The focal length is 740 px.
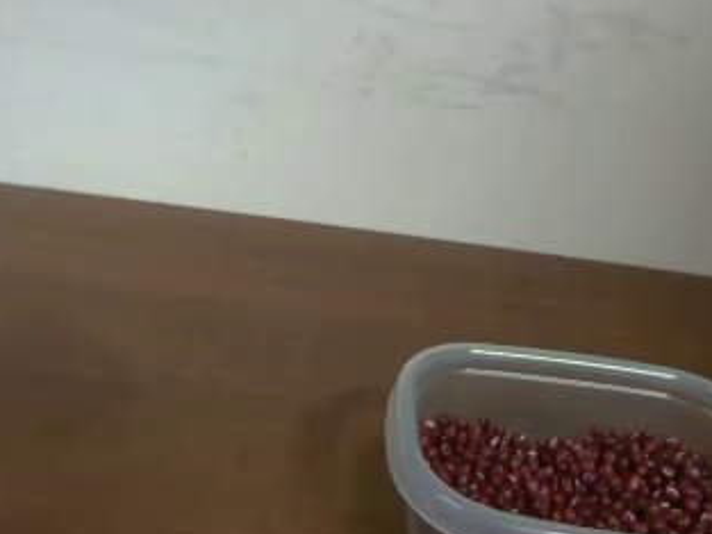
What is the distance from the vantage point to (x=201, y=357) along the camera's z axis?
0.43 m

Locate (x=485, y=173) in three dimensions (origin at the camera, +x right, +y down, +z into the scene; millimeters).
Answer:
(105, -76, 616)

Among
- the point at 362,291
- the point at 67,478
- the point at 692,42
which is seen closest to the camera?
the point at 67,478

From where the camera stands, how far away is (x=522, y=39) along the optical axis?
57.1cm

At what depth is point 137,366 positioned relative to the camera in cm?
41.7

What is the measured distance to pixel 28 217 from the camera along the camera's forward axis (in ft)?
1.87

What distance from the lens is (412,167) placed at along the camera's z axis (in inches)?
24.20

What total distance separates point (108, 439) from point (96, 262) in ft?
0.64

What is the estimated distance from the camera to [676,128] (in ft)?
1.96

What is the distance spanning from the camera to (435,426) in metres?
0.33

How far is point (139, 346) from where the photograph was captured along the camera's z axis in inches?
17.08

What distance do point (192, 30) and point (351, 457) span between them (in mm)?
365

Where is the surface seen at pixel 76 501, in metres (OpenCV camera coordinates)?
(-0.126, 0.105, 0.320)

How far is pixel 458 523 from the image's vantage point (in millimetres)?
247

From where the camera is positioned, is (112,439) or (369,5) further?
(369,5)

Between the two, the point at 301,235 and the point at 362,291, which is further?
the point at 301,235

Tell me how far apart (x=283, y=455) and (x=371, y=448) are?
0.05 metres

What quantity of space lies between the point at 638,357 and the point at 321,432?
0.24 meters

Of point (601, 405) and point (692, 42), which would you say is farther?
point (692, 42)

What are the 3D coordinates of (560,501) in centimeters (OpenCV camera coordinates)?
(8.5, 9.8, 30.7)

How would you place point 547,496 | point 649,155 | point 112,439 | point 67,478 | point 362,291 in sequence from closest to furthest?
point 547,496 → point 67,478 → point 112,439 → point 362,291 → point 649,155

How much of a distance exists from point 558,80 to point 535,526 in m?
0.42

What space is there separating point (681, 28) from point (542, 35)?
0.330 feet
